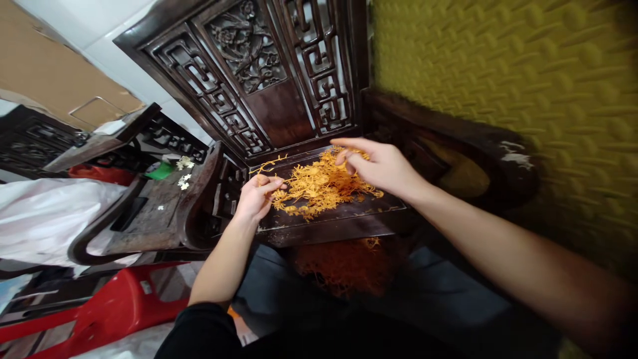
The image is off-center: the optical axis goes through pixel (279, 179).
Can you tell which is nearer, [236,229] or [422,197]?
[422,197]

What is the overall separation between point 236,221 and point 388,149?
0.295 m

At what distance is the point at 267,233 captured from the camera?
1.738 ft

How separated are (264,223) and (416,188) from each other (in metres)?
0.471

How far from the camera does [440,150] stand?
13.88 inches

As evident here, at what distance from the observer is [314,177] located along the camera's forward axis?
33.2 centimetres

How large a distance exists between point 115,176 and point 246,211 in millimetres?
877

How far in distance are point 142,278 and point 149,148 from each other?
744mm

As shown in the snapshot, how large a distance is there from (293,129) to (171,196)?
56.3 centimetres

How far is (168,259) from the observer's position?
0.710 metres

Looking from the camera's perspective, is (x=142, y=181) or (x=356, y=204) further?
(x=142, y=181)

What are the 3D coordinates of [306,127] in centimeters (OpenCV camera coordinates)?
(10.5, -26.4, 59.9)

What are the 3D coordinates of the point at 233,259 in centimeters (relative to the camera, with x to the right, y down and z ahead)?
(-8.7, 20.2, 29.9)

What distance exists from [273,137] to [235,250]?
0.531 m

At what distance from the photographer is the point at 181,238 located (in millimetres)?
368

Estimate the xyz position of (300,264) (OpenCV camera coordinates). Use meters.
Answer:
(0.097, 0.506, 0.705)

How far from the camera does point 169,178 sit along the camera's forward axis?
2.183 feet

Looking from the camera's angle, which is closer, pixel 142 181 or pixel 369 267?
pixel 369 267

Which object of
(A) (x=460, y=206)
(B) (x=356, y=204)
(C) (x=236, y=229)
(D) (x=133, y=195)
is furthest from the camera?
(D) (x=133, y=195)

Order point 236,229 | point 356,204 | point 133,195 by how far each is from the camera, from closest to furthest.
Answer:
point 236,229, point 356,204, point 133,195

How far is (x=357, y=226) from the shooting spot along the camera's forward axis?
1.473 feet

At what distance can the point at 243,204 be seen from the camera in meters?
0.301

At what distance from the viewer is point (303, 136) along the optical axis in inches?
25.12
